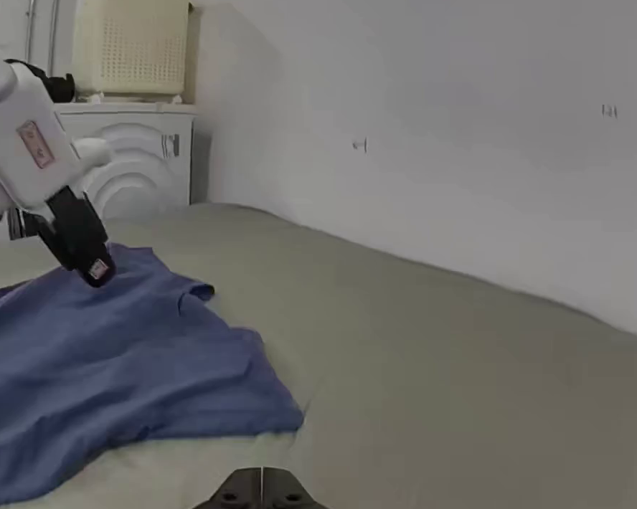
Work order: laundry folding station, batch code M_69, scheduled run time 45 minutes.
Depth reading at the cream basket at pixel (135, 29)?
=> roughly 116.6 centimetres
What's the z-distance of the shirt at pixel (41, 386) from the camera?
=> roughly 35.1 centimetres
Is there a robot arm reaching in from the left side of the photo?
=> Yes, a robot arm reaches in from the left.
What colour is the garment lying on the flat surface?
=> Blue
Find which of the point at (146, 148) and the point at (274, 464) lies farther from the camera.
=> the point at (146, 148)
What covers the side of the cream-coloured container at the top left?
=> A grid of small holes
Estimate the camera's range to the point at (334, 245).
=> roughly 102.5 centimetres
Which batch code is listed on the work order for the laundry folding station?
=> The batch code listed is M_69.
